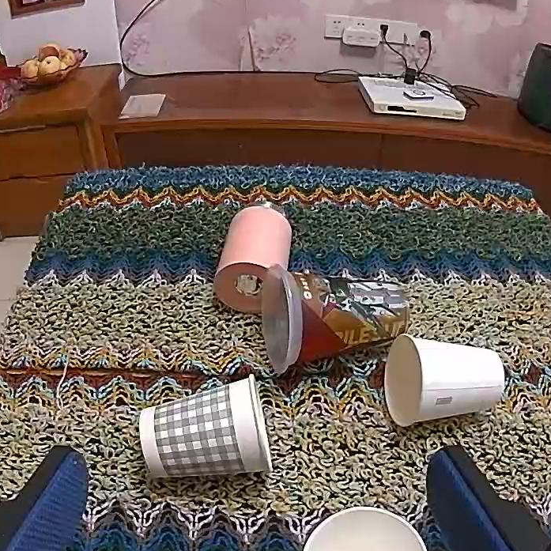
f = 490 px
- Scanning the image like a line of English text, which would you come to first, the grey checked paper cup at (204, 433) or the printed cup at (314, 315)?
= the grey checked paper cup
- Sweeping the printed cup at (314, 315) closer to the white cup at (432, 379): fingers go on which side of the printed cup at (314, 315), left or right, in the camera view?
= left
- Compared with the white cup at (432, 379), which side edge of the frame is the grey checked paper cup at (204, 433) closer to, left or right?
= left
